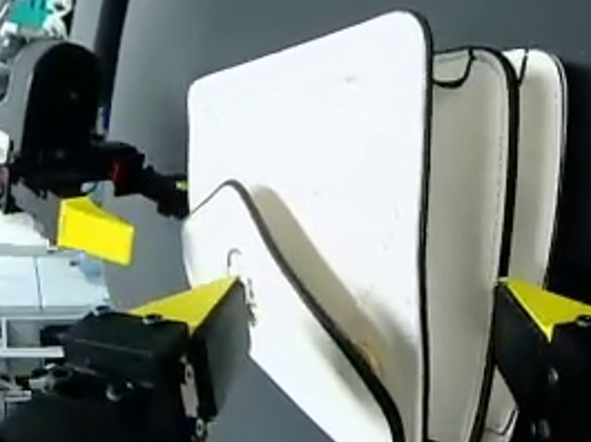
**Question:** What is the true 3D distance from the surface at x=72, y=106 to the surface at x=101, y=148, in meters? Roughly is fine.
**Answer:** 0.04 m

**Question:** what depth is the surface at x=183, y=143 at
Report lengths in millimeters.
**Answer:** 422 mm

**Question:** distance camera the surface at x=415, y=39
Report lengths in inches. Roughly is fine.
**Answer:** 4 in

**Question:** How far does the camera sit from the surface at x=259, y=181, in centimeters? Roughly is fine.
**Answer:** 18 cm

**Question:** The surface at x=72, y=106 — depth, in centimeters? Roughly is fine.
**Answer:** 30 cm

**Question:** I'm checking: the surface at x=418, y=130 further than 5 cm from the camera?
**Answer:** yes

